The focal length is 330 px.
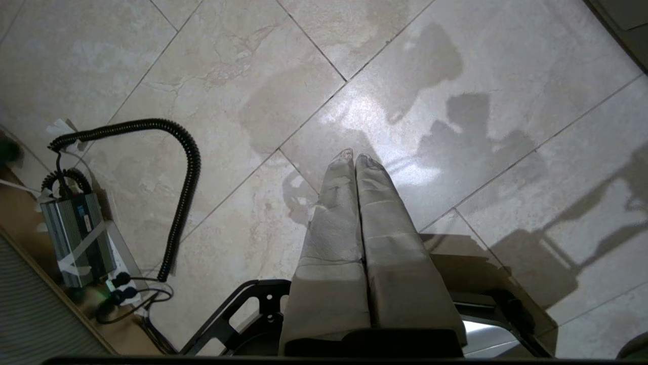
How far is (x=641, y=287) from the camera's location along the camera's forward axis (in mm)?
648

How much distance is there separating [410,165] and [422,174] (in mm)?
32

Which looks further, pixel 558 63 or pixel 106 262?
pixel 106 262

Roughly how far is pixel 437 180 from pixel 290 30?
1.476 ft

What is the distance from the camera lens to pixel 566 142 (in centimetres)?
63.1

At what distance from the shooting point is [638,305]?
656 mm

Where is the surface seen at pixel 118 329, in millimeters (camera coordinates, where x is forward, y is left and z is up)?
(902, 568, -397)

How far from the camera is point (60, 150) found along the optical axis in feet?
2.985

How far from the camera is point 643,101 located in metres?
0.590

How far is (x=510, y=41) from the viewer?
619 millimetres

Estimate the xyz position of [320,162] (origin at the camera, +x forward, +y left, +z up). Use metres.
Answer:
(0.748, 0.007, 0.054)

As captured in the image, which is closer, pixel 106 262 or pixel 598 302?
pixel 598 302

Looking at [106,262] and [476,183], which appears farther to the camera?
[106,262]

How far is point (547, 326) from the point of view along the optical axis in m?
0.704

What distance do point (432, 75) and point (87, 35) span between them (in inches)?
33.32

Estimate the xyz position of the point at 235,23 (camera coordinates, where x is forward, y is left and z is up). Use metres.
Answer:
(0.731, 0.196, 0.365)

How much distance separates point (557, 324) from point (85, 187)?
3.987ft

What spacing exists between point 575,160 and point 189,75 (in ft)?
2.802

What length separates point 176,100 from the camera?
0.801 m

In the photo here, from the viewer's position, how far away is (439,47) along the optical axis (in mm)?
648

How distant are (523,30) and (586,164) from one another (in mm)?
285
